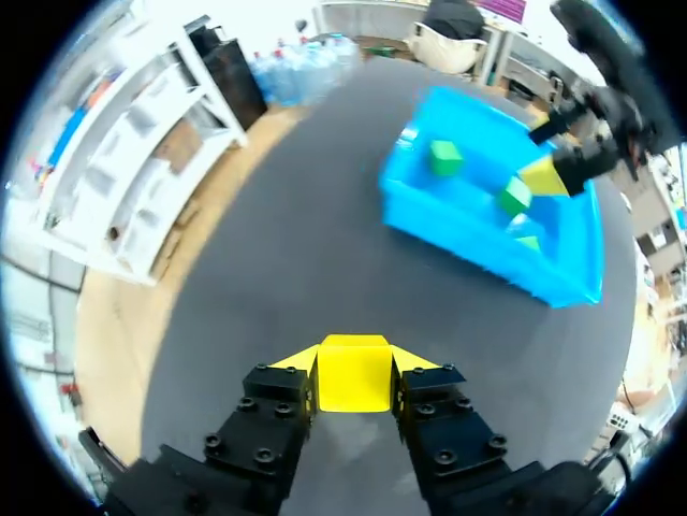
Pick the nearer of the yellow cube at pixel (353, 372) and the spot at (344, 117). That's the yellow cube at pixel (353, 372).
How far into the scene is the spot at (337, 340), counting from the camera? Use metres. I'd estimate 0.108 metres.
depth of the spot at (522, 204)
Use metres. Roughly 0.183 metres.
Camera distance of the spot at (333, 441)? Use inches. The camera is 6.7 inches from the spot at (333, 441).
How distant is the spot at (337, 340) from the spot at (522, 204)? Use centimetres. ~22.1 centimetres
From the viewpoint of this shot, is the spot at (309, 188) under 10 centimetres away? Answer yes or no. No
